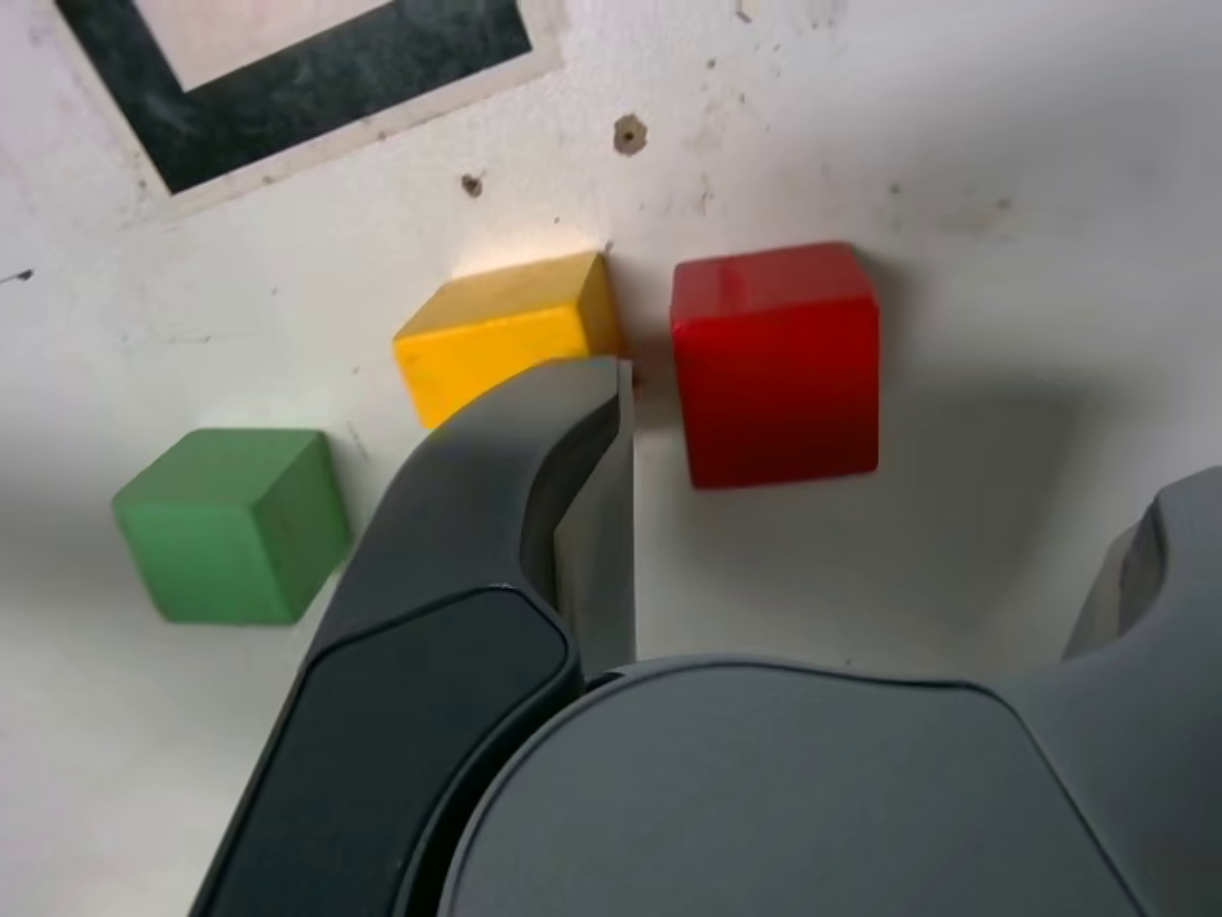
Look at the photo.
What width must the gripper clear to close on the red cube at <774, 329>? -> 4.0 cm
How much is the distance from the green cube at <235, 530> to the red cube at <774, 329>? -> 14.0 cm
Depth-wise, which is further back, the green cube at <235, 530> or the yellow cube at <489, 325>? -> the green cube
